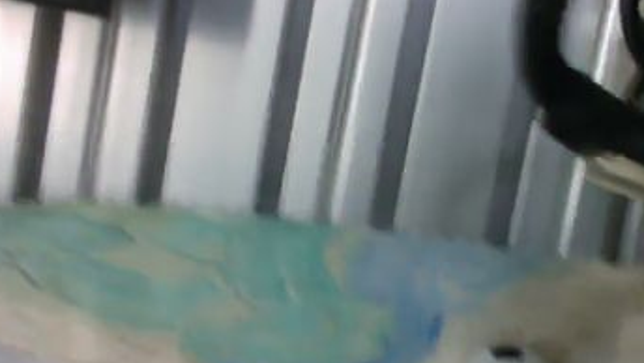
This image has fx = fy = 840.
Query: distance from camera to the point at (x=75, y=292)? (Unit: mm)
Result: approximately 294 mm
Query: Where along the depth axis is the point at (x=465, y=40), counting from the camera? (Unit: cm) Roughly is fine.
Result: approximately 28 cm
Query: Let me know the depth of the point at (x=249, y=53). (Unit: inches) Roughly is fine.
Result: approximately 11 in
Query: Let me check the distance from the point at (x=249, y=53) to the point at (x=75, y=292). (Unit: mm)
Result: approximately 99 mm
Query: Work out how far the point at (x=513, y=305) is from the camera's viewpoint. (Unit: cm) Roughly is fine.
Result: approximately 28 cm
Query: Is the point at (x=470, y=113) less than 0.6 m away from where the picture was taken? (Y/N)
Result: Y
